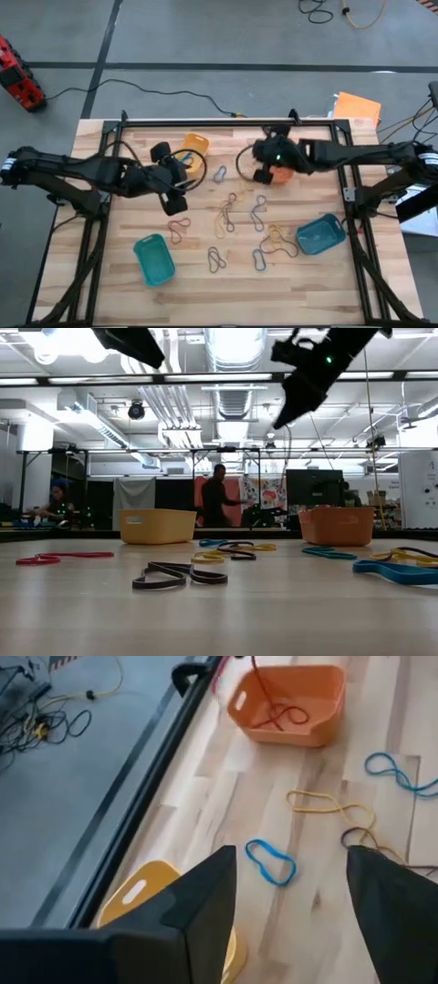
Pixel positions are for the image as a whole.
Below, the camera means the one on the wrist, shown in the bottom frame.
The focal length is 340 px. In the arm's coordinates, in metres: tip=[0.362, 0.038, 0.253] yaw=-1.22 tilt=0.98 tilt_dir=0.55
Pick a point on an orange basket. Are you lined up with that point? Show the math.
Orange basket: pixel (290, 704)
Spot straight below the gripper: (353, 970)
Gap right in the picture: about -0.038 m
Gap up in the picture: about 0.363 m
Picture right, in the arm's axes = (cos(yaw), sin(yaw)) = (cos(-1.22), sin(-1.22)) = (0.344, -0.939)
Picture up, in the arm's axes = (-sin(yaw), cos(yaw)) = (0.939, 0.344)
Move = gap right * picture right + gap up * picture up = -0.038 * (0.344, -0.939) + 0.363 * (0.939, 0.344) = (0.328, 0.161) m
Target = tip + move = (0.362, 0.038) + (0.328, 0.161) = (0.690, 0.199) m
Length of the move = sqrt(0.328^2 + 0.161^2) = 0.365 m
Lined up (within 0.02 m)? 0.365 >= 0.02, so no
